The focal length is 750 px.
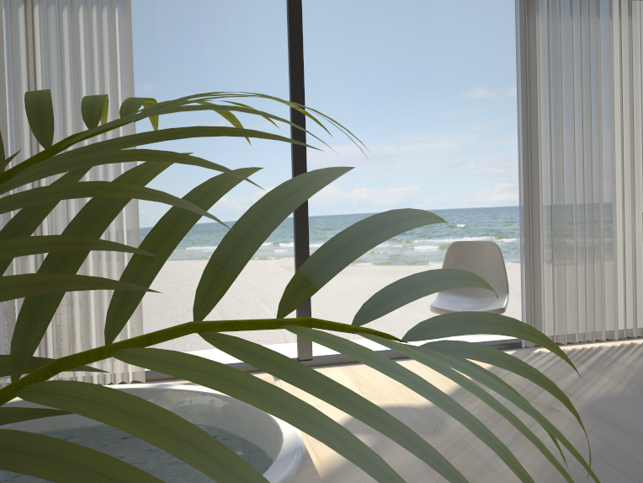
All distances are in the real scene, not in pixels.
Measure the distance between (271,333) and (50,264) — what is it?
565 inches

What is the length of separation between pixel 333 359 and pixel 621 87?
2267 mm

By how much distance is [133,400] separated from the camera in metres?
0.28

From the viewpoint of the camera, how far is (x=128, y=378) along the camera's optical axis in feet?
12.5

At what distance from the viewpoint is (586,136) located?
422 centimetres

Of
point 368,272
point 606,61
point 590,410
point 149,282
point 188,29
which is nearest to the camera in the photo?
point 149,282

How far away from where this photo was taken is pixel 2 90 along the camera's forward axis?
11.8 ft

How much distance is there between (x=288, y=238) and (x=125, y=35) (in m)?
10.8

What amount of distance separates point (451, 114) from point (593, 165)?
10228 millimetres

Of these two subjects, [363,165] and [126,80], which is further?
[363,165]

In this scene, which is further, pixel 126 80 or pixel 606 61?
pixel 606 61

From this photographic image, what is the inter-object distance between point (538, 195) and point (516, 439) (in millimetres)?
1668

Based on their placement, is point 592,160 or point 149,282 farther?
point 592,160

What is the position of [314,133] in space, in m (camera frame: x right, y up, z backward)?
(-0.14, 2.08, -14.29)

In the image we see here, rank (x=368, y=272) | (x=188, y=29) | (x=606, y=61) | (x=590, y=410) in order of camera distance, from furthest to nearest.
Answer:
1. (x=368, y=272)
2. (x=188, y=29)
3. (x=606, y=61)
4. (x=590, y=410)

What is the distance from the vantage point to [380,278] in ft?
48.0

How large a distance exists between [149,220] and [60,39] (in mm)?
10379

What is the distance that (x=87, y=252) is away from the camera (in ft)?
1.18

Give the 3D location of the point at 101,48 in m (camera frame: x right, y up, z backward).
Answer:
(-1.08, 0.95, -3.64)

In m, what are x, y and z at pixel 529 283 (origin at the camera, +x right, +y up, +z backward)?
(1.18, -0.24, -4.21)

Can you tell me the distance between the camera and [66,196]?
14.5 inches

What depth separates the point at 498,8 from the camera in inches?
550

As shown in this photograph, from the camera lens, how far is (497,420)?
10.5 feet
